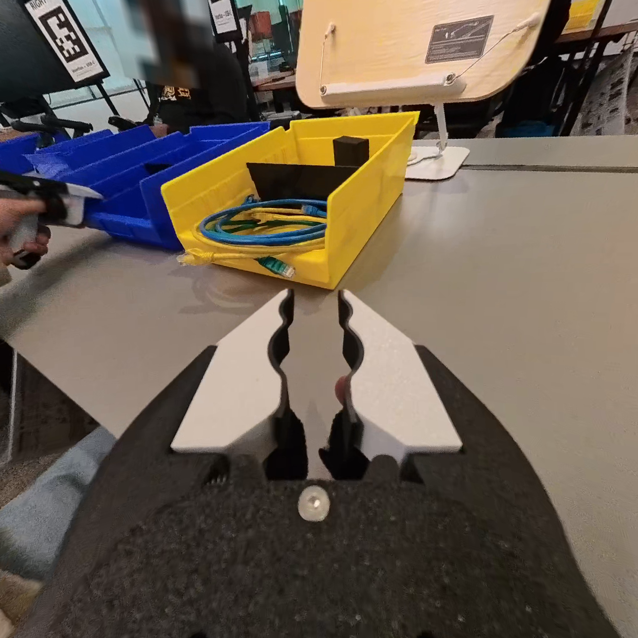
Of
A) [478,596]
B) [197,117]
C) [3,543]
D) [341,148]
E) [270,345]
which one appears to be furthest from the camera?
[197,117]

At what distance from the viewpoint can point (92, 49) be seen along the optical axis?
1234 millimetres

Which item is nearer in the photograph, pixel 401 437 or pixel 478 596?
pixel 478 596

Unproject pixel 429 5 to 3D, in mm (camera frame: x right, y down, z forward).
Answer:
(143, -407, 347)

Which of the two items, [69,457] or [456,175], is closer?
[69,457]

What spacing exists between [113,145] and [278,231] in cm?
76.7

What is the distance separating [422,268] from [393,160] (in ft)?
0.470

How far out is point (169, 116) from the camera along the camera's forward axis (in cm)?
120.7

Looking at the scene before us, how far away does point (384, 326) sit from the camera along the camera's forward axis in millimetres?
104

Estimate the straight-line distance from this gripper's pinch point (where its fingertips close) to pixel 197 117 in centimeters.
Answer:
147.2

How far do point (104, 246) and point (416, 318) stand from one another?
1.686ft

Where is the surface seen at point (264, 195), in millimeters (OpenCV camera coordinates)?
(-82, -186, 403)

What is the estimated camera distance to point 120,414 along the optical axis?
0.218m

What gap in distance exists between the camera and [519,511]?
0.052m

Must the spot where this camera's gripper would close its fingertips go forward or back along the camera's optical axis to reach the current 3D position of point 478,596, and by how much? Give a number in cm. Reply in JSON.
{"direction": "back", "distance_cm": 11.3}

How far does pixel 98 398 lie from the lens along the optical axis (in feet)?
0.763

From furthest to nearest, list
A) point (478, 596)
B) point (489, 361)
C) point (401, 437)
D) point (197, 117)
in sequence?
point (197, 117) → point (489, 361) → point (401, 437) → point (478, 596)

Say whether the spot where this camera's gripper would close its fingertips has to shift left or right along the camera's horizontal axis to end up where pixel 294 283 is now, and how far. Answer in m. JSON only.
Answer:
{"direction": "left", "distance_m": 0.027}

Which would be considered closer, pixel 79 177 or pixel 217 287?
pixel 217 287

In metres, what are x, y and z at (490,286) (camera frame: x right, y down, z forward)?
(0.166, -0.032, 0.259)

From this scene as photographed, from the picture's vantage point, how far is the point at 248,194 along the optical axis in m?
0.389

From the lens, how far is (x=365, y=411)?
0.234 feet

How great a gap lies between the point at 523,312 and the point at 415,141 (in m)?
0.551

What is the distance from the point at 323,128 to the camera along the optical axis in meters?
0.434

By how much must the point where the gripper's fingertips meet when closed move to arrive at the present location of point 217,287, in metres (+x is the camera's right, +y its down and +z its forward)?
(-0.122, -0.023, 0.171)

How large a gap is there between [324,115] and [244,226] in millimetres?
3136

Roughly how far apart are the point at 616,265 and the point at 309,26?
54.6 centimetres
